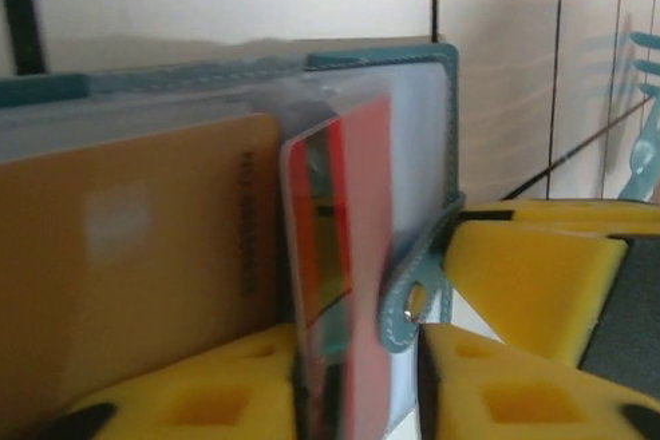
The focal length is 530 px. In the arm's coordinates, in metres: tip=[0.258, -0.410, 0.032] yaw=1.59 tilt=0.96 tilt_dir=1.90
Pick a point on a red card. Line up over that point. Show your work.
Red card: at (342, 232)
Where the gripper would land: (341, 336)
Error right in the picture ≈ 0.003 m
Error up in the picture ≈ 0.019 m
Picture right, in the arm's axes = (cos(yaw), sin(yaw)) = (cos(1.59), sin(1.59)) = (-0.019, 1.000)
Picture up, in the arm's axes = (-sin(yaw), cos(yaw)) = (-1.000, -0.019)
Move = error right × picture right + error up × picture up = 0.003 × (-0.019, 1.000) + 0.019 × (-1.000, -0.019) = (-0.019, 0.003) m
Goal = tip + move = (0.258, -0.410) + (-0.019, 0.003) = (0.239, -0.407) m
Distance to move = √((-0.019)² + 0.003²) = 0.019 m
Lined up before the move (within 0.02 m)? 0.019 < 0.02, so yes
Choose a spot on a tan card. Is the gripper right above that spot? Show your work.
Tan card: at (94, 272)
Where the gripper would land: (341, 336)
Error right in the picture ≈ -0.041 m
Error up in the picture ≈ 0.026 m
Picture right, in the arm's axes = (cos(yaw), sin(yaw)) = (cos(1.59), sin(1.59)) = (-0.019, 1.000)
Picture up, in the arm's axes = (-sin(yaw), cos(yaw)) = (-1.000, -0.019)
Move = error right × picture right + error up × picture up = -0.041 × (-0.019, 1.000) + 0.026 × (-1.000, -0.019) = (-0.025, -0.041) m
Goal = tip + move = (0.258, -0.410) + (-0.025, -0.041) = (0.233, -0.451) m
Distance to move = √((-0.025)² + (-0.041)²) = 0.048 m
Lined up (within 0.02 m)? 0.048 ≥ 0.02, so no
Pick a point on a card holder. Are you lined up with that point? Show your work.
Card holder: at (447, 98)
Where the gripper would land: (341, 336)
Error right in the picture ≈ 0.060 m
Error up in the picture ≈ 0.038 m
Picture right, in the arm's axes = (cos(yaw), sin(yaw)) = (cos(1.59), sin(1.59)) = (-0.019, 1.000)
Picture up, in the arm's axes = (-sin(yaw), cos(yaw)) = (-1.000, -0.019)
Move = error right × picture right + error up × picture up = 0.060 × (-0.019, 1.000) + 0.038 × (-1.000, -0.019) = (-0.039, 0.059) m
Goal = tip + move = (0.258, -0.410) + (-0.039, 0.059) = (0.219, -0.351) m
Distance to move = √((-0.039)² + 0.059²) = 0.071 m
Lined up (within 0.02 m)? 0.071 ≥ 0.02, so no
